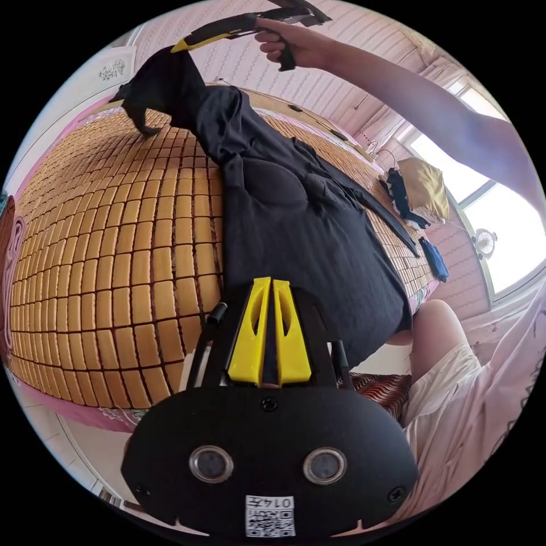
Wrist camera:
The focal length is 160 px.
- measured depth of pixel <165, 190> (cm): 24.1
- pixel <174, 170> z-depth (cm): 26.6
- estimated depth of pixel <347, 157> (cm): 86.9
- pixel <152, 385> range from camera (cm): 13.8
